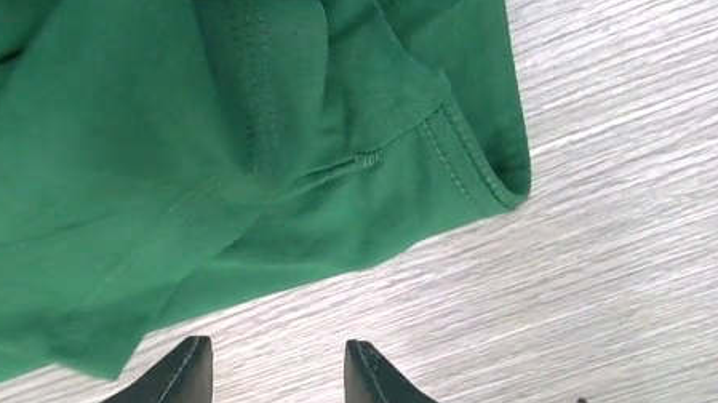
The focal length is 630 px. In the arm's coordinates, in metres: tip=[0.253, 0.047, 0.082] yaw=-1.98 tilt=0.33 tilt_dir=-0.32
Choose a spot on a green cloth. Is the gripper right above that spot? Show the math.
Green cloth: pixel (48, 154)
Going straight down, the gripper lands at: (284, 239)
Gap right in the image ≈ -0.057 m
Gap up in the image ≈ 0.038 m
Image right, in the arm's axes = (cos(yaw), sin(yaw)) = (cos(-1.98), sin(-1.98)) = (-0.398, -0.917)
Image up, in the arm's axes = (-sin(yaw), cos(yaw)) = (0.917, -0.398)
Move = gap right × image right + gap up × image up = -0.057 × (-0.398, -0.917) + 0.038 × (0.917, -0.398) = (0.058, 0.037) m
New position = tip + move = (0.253, 0.047) + (0.058, 0.037) = (0.311, 0.084) m
Length of the move = √(0.058² + 0.037²) = 0.069 m
Lined up (within 0.02 m)? 0.069 ≥ 0.02, so no
